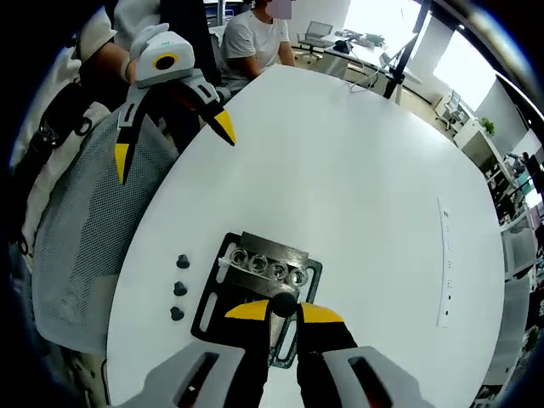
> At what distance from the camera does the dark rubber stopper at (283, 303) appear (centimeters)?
Around 11.3 centimeters.
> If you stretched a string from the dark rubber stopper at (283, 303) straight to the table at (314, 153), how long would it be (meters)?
I get 0.281 meters.
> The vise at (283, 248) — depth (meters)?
Looks like 0.200 meters.
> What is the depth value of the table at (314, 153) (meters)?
Roughly 0.321 meters.
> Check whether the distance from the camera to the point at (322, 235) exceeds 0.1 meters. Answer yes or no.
yes
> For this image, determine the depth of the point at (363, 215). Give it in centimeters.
The point at (363, 215) sits about 27.6 centimeters away.
